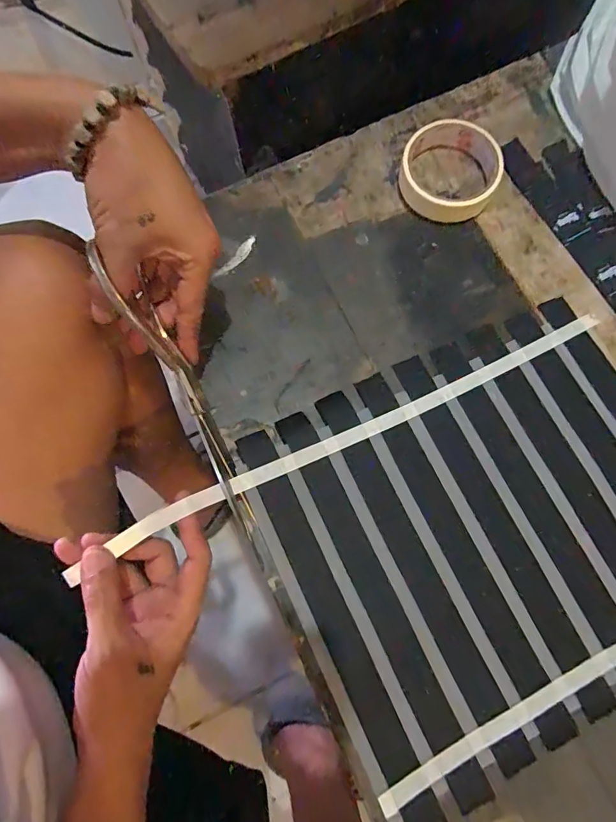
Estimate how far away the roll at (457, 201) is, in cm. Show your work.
Opposite edges: (398, 172), (504, 172)
True size: about 9.8 cm
Size in pixels = 504 - 398 = 106 px
Focal length: about 440 px
Depth = focal length * true size / size in pixels = 440 * 9.8 / 106 = 40.7 cm
